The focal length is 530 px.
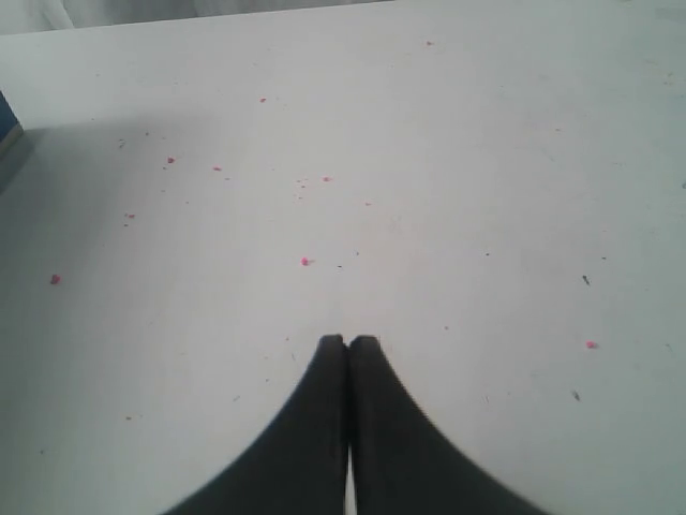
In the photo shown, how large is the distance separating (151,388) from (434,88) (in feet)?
1.14

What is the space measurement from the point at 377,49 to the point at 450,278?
333 mm

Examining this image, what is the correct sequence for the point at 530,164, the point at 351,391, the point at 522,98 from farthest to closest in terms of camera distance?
the point at 522,98, the point at 530,164, the point at 351,391

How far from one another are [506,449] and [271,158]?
272 mm

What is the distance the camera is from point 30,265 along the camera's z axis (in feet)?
1.13

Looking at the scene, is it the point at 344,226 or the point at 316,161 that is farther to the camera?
the point at 316,161

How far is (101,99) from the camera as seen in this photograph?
0.52 m

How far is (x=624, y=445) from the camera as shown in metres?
0.23

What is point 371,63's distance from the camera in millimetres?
530

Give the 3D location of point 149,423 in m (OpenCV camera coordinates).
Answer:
(-0.091, 0.090, 0.253)

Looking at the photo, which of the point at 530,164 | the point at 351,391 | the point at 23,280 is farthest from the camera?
the point at 530,164

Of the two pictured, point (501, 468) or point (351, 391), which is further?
point (501, 468)

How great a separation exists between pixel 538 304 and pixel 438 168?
0.444 feet

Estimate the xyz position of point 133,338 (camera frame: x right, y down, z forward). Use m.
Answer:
(-0.114, 0.058, 0.292)

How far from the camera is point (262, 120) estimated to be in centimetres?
46.4

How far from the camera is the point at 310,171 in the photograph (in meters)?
0.40

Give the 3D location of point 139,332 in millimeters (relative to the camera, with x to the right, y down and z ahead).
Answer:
(-112, 55, 295)

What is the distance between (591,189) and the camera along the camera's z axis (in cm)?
35.3

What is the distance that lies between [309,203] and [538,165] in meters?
0.17

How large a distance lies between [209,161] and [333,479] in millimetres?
379

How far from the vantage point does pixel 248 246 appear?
34.1 centimetres

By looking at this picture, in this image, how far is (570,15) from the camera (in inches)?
22.38

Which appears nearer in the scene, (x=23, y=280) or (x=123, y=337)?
(x=123, y=337)
